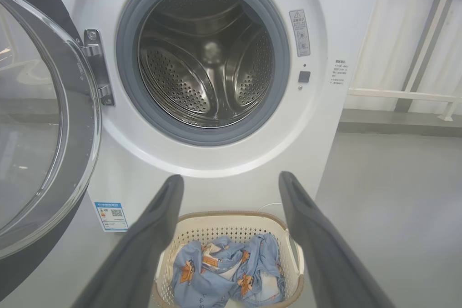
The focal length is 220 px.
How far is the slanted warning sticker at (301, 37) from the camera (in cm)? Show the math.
Real size ~ 8.1 cm
Endpoints: (296, 10), (305, 55)
Apparent size = sqrt((305 - 296)**2 + (55 - 10)**2) = 46 px
Distance = focal length * real size / apparent size = 220 * 8.1 / 46 = 38.7 cm
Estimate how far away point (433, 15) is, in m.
1.212
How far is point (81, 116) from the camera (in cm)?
32.1
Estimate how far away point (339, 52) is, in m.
0.415
